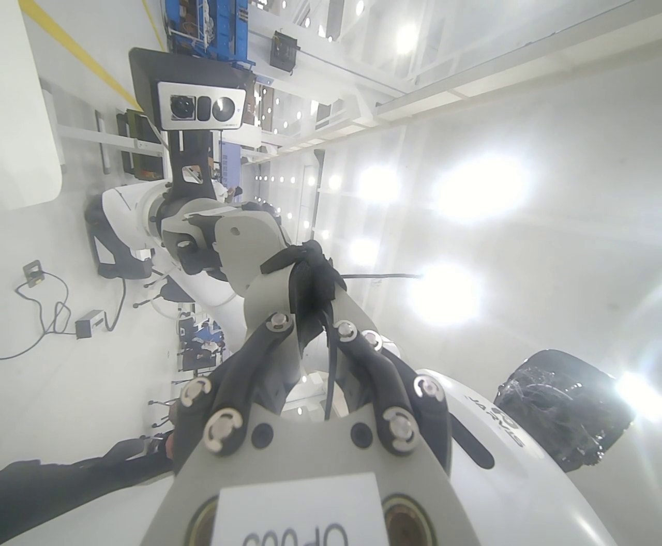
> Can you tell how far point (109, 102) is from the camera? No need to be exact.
About 2.1 m from the camera.
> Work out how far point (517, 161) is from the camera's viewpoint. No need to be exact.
The camera is 3.9 m from point (517, 161).
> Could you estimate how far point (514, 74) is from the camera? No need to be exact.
Estimated at 3.8 m.
